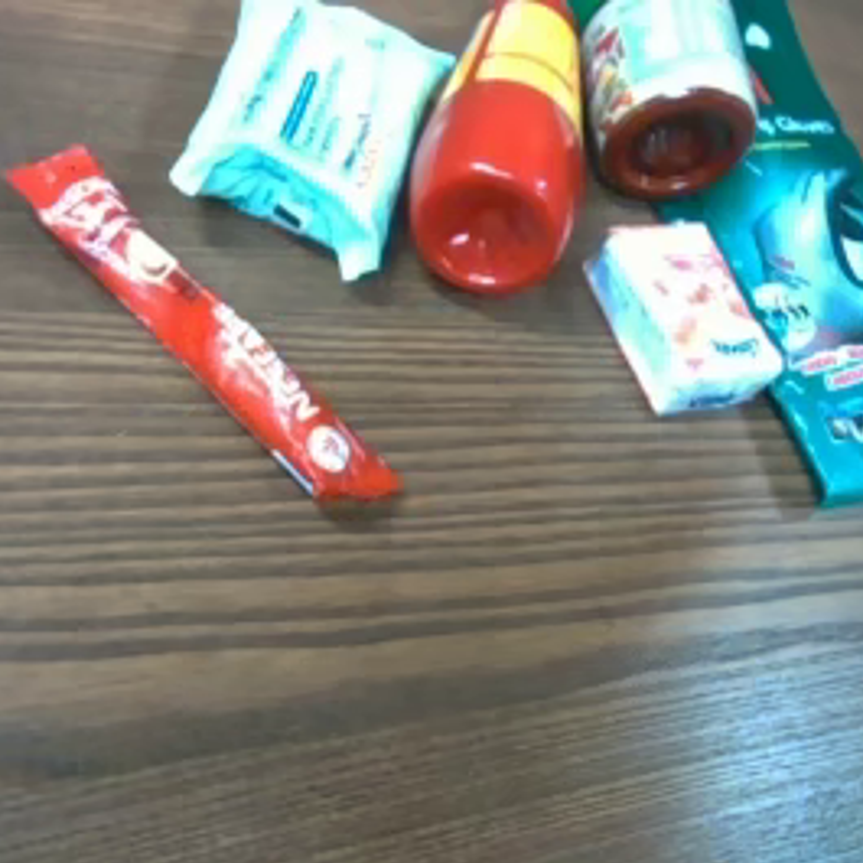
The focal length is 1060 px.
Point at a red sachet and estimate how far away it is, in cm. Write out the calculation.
Position in the image: (216, 343)
Endpoints: (41, 160), (359, 495)
Size in pixels = √((359 − 41)² + (495 − 160)²) = 462 px
Real size ≈ 14.7 cm
Distance from the camera = focal length × real size / size in pixels = 1060 × 14.7 / 462 = 33.7 cm
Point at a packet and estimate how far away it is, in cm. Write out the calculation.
Position in the image: (304, 135)
Endpoints: (217, 87), (406, 168)
Size in pixels = √((406 − 217)² + (168 − 87)²) = 206 px
Real size ≈ 6.8 cm
Distance from the camera = focal length × real size / size in pixels = 1060 × 6.8 / 206 = 35.0 cm
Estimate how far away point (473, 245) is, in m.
0.370
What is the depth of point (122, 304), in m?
0.340
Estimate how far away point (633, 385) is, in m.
0.413
